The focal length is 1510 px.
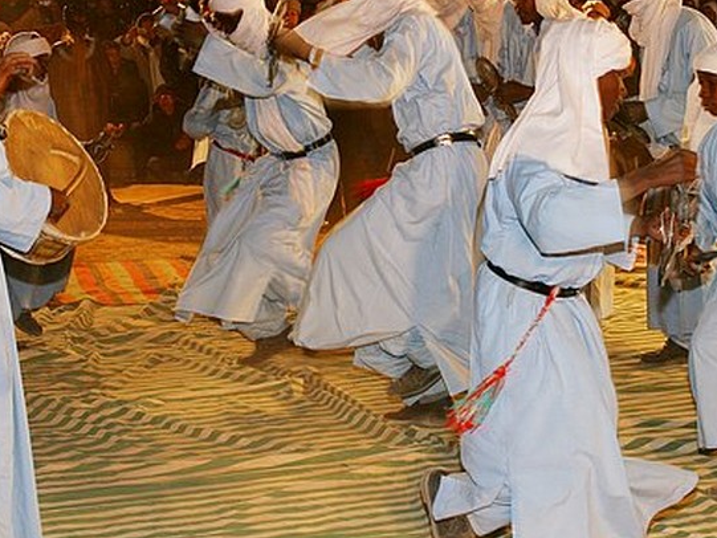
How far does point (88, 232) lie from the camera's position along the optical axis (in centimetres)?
547

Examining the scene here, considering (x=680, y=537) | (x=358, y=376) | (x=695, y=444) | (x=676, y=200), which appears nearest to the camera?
(x=676, y=200)

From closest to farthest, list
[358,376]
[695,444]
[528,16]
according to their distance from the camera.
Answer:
[695,444]
[358,376]
[528,16]

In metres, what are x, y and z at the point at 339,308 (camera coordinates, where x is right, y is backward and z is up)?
(-0.08, -6.95, -0.18)

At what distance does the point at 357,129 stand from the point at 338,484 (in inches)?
296

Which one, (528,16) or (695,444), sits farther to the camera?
(528,16)

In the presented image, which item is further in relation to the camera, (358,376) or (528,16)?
(528,16)

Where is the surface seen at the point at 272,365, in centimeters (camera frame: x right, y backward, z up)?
(-44, -786, -49)

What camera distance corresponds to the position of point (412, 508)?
5710 mm

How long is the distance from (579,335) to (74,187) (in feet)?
6.45

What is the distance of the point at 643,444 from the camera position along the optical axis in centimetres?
648

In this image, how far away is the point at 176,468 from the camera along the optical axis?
6220 mm

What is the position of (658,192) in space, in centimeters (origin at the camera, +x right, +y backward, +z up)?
(88, -442, 22)

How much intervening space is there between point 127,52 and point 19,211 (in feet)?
36.6

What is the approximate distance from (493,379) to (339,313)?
2.42m

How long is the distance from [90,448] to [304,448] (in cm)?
92

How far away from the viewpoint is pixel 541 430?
4479 mm

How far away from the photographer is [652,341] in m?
8.39

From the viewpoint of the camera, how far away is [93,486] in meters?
6.02

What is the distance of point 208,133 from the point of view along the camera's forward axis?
870 cm

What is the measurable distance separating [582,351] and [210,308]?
3722mm

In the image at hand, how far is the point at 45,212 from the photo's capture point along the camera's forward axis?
4920 millimetres

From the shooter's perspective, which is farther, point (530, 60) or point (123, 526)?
point (530, 60)
